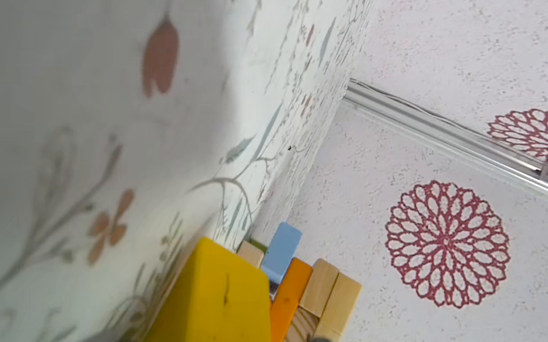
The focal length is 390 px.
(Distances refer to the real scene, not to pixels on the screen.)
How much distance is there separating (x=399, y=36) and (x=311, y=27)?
0.532 meters

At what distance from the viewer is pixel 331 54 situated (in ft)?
0.831

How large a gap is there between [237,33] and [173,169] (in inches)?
1.08

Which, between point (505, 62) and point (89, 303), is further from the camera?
point (505, 62)

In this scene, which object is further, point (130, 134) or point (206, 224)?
point (206, 224)

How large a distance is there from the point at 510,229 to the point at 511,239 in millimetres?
16

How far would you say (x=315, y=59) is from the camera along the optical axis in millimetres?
199

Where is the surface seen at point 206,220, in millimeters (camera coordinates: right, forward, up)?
(-22, 123, -14)

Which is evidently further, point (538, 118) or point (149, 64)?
point (538, 118)

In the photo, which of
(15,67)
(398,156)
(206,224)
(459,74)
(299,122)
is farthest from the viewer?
(398,156)

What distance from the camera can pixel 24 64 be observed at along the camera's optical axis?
3.1 cm

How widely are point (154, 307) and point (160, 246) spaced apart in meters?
0.030

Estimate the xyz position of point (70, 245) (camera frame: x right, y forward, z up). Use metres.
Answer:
(-0.028, 0.052, -0.009)

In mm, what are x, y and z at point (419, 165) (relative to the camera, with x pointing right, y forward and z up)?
(276, 813, 14)

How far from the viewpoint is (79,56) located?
3.7 centimetres

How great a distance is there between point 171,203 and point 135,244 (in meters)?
0.012

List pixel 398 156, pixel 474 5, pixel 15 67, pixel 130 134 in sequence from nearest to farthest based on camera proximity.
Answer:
pixel 15 67 < pixel 130 134 < pixel 474 5 < pixel 398 156

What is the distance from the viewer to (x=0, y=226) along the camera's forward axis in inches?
1.48

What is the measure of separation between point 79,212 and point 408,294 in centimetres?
79.3

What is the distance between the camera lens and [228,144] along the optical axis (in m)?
0.104

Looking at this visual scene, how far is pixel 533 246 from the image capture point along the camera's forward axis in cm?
79.4

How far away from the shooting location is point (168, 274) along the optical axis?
10.7 centimetres

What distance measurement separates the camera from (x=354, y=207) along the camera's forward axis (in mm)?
797
